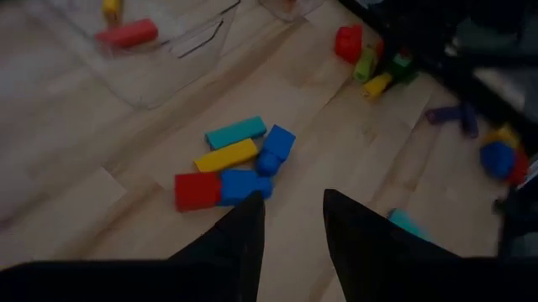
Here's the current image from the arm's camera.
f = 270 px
What's your best estimate of how long the small blue block near column 279, row 139 is in m?

About 0.062 metres.

Not the length, the width: how wide is the red block near column 198, row 185 in m?

About 0.044 metres.

I need to know which of the red block near column 198, row 185 and the chunky green block near column 249, row 128 is farther from the camera.

The chunky green block, by depth.

Give me the width of the small blue block near column 279, row 139, please. I need it in m.

The small blue block near column 279, row 139: about 0.033 metres.

how far is it the small blue block near column 279, row 139 to the yellow block near column 236, row 153
I need it in m.

0.054 metres

